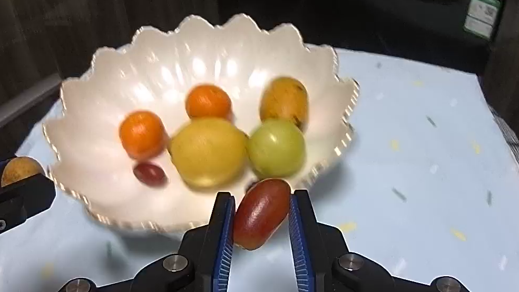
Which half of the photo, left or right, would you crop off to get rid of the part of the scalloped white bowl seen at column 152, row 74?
Left
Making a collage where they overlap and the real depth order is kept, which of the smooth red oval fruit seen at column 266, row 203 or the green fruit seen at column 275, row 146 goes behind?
The green fruit
